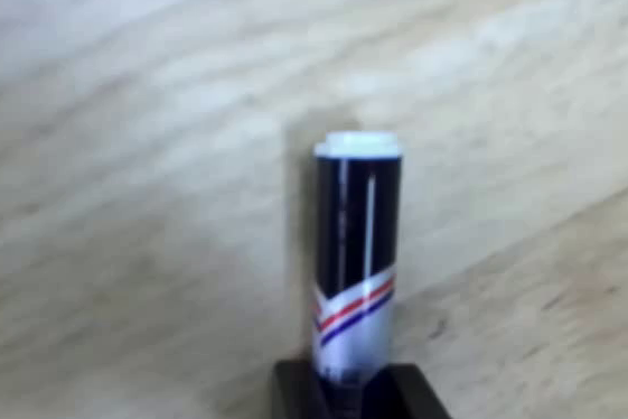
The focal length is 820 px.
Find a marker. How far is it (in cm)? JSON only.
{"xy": [357, 154], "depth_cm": 15.0}
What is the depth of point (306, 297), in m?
0.169
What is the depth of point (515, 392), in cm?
18.4
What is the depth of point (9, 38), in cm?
14.7
